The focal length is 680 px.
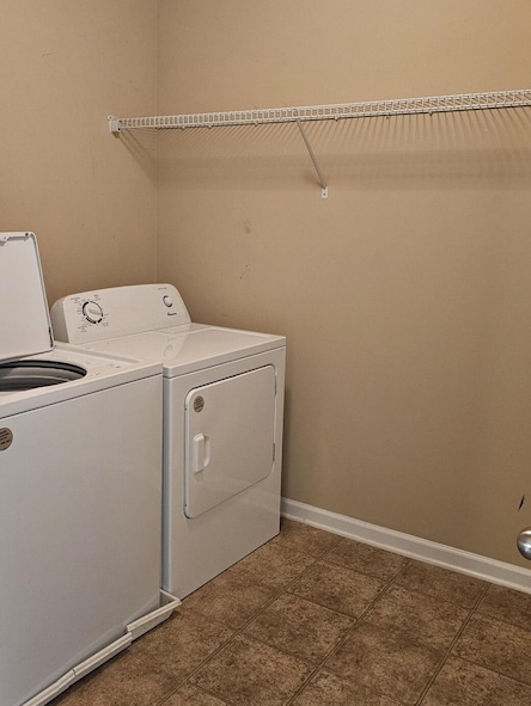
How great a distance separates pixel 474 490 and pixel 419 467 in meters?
0.21

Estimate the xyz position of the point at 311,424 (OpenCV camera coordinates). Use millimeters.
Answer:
(190, 301, 2843)

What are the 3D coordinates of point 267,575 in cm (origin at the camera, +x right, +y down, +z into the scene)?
(1, 82, 250)

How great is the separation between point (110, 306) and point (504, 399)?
1.48m

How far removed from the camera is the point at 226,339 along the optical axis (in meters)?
2.60

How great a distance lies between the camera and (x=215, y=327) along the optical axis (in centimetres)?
288

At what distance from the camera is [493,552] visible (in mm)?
2522

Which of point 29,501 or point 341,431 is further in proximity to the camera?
point 341,431

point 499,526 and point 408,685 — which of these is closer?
point 408,685

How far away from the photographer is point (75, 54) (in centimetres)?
258

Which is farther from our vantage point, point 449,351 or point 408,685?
point 449,351

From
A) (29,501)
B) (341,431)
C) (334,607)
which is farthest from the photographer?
(341,431)

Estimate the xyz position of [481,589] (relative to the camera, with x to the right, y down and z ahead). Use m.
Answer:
(0.77, 0.85, 2.47)

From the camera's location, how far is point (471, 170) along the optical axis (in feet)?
7.79

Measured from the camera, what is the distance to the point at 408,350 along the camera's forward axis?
258 centimetres

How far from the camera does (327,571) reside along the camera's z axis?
8.33ft

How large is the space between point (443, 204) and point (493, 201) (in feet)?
0.56

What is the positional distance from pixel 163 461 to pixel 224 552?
54 cm

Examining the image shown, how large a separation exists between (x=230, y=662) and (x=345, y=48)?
2156 mm

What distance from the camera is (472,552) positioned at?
2567 mm

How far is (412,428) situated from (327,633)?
843 mm

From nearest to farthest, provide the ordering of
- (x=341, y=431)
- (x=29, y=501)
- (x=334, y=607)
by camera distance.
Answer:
(x=29, y=501)
(x=334, y=607)
(x=341, y=431)

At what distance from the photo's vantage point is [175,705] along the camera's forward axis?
1.80m
